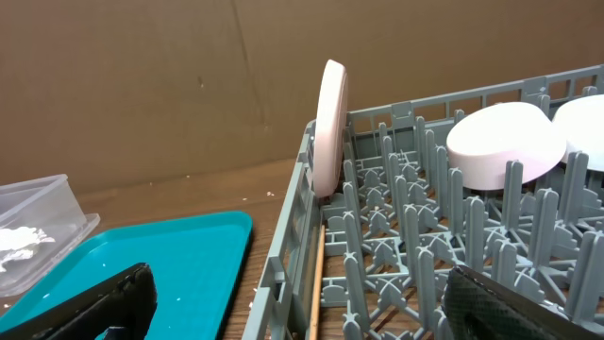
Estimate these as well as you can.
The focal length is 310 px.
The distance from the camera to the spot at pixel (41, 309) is 39 centimeters.
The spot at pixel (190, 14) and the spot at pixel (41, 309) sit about 50 centimeters from each other.
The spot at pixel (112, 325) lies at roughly 8 centimeters from the camera.
